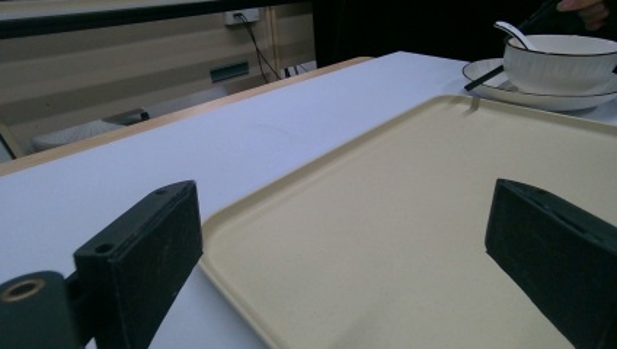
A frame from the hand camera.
Quick one: the beige tray at (406, 218) or point (339, 330), which is farther out from the camera?
Between point (339, 330) and the beige tray at (406, 218), the object deeper in the scene is the beige tray at (406, 218).
Using depth, how far is the beige tray at (406, 218) from point (323, 48)? Give it in meters.
The Euclidean distance from the beige tray at (406, 218) to point (323, 48) measures 1.386 m.
Which is further into the scene, point (323, 48) or point (333, 109)?
Measured from the camera, the farther of point (323, 48) and point (333, 109) is point (323, 48).
how far is point (333, 109) from point (331, 125) in real life
Give it in meters.
The distance from point (331, 125) to point (333, 109) is 0.050 m.
What's farther from the viewpoint: point (236, 80) or point (552, 332)?
Comparing point (236, 80) with point (552, 332), the object at greater depth is point (236, 80).
Not the pixel distance, the real one: how far is point (339, 330) from point (552, 332)? Give it in meters.
The 3D distance between point (339, 330) and point (552, 332) comes to 0.105 m.
Say which is nearer to the lens: point (283, 185) or point (331, 125).
Between point (283, 185) and point (331, 125), the one closer to the camera is point (283, 185).
